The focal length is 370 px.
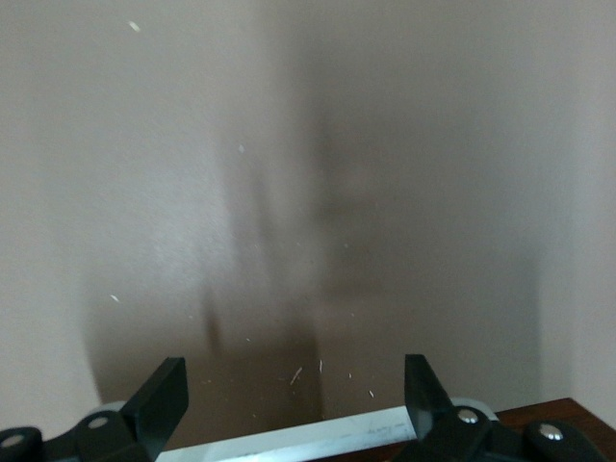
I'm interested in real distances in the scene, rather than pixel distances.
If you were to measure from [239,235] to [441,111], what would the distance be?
0.175 metres

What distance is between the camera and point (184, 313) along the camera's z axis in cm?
28.1

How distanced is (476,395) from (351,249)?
17.0 centimetres

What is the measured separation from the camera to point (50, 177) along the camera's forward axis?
0.838ft

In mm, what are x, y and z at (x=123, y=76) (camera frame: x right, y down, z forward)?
(-126, -107, 250)

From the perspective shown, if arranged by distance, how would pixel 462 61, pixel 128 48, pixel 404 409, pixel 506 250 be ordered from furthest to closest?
pixel 506 250 > pixel 462 61 > pixel 128 48 > pixel 404 409

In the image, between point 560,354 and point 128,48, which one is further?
point 560,354

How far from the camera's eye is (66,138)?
25.2cm

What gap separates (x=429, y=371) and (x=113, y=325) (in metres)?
0.239

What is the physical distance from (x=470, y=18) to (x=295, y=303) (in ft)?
0.801

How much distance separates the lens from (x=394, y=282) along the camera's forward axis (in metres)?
0.293

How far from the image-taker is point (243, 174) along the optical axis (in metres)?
0.269

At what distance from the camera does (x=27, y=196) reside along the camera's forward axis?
0.257 meters

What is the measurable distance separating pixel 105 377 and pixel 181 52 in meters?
0.245

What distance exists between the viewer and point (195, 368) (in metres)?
0.289

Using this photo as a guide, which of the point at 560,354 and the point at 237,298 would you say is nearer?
the point at 237,298

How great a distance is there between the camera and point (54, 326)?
273 mm

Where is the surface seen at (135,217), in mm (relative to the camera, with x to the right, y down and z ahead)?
(-126, -13, 266)

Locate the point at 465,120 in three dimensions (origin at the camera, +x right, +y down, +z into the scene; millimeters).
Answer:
(115, -86, 277)

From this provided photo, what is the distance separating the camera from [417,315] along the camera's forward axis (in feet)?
0.981

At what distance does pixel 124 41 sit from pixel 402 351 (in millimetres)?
305

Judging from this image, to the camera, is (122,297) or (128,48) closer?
(128,48)

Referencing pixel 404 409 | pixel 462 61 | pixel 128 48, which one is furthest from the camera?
pixel 462 61
